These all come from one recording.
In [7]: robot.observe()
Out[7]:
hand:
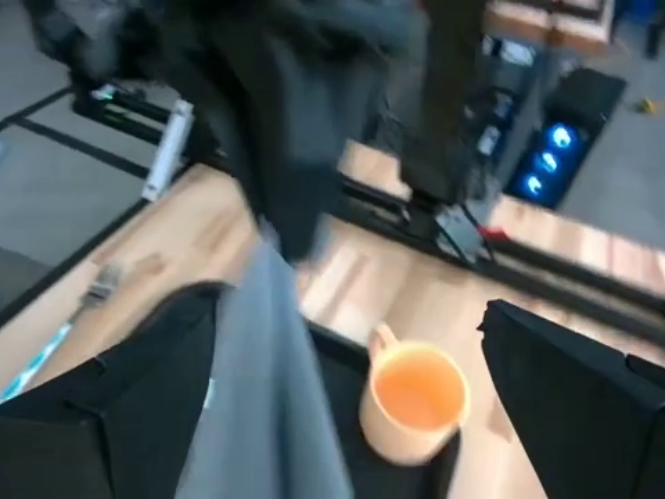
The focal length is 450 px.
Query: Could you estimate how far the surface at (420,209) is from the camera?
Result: 617 mm
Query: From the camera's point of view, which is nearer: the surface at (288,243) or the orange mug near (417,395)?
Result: The surface at (288,243)
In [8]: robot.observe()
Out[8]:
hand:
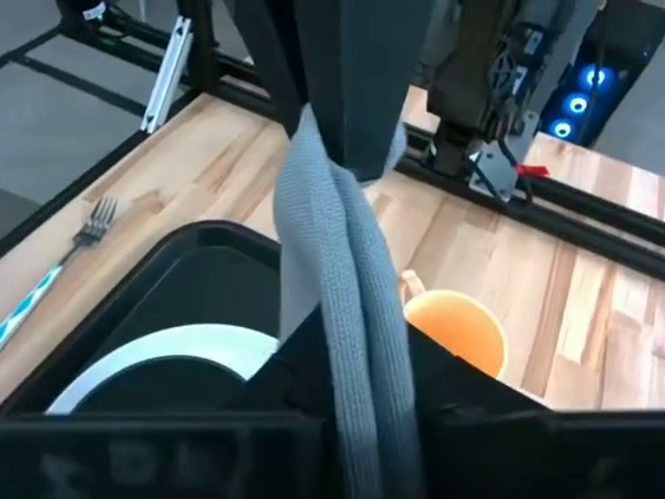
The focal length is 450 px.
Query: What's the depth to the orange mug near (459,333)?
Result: 388 mm
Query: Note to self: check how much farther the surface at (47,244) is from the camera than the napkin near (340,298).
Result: 394 mm
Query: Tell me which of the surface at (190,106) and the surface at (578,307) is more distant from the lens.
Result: The surface at (190,106)
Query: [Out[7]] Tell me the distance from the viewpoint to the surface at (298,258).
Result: 149 mm
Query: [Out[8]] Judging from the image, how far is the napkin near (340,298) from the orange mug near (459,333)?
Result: 336 mm
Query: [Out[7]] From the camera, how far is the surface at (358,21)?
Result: 120 mm
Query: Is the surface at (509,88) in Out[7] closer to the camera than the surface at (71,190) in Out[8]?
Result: No
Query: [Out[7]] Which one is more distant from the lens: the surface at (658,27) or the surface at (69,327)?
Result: The surface at (658,27)
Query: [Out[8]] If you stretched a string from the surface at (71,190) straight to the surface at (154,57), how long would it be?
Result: 273 mm
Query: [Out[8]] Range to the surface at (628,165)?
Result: 623 mm
